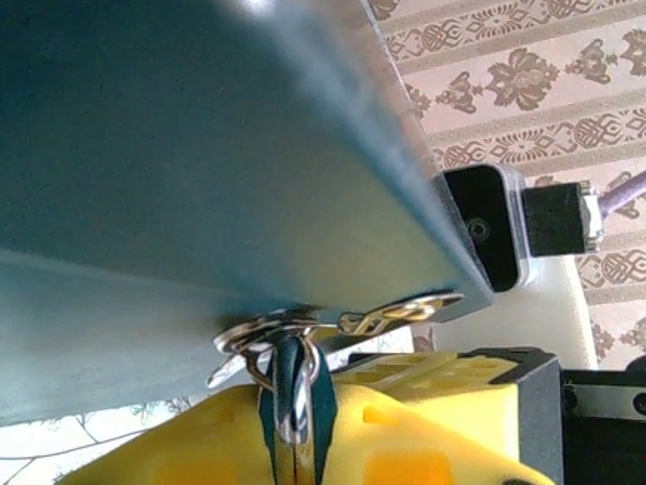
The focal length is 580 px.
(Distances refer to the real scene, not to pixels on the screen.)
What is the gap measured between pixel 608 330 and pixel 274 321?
605 millimetres

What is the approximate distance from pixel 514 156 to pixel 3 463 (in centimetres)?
59.6

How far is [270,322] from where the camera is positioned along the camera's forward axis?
0.285 feet

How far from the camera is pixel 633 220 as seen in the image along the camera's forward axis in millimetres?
600

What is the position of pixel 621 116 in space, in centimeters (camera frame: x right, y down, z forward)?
(30.5, -13.0, 60.0)

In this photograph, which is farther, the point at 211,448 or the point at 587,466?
the point at 587,466

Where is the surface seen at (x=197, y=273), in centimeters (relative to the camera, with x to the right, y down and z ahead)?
(-1.5, 0.4, 6.7)

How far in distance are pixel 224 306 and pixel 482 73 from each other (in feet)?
2.038

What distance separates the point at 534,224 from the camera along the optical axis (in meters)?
0.188

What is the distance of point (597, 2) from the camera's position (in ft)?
1.980

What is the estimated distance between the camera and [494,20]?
633mm

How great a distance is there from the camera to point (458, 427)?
117 millimetres

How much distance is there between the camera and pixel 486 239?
190mm

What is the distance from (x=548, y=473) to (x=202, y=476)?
9.3cm

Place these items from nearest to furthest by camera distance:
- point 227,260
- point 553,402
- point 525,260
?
point 227,260 → point 553,402 → point 525,260

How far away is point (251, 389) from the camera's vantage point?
91mm

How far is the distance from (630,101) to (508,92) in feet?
0.387

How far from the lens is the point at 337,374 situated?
0.483 ft

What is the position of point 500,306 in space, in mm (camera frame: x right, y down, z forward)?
(58, 21, 196)

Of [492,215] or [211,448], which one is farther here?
[492,215]

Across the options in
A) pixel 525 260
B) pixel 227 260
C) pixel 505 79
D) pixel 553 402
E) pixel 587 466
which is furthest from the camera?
pixel 505 79

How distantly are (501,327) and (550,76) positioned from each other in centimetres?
50.4

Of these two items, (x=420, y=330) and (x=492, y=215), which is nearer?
(x=492, y=215)
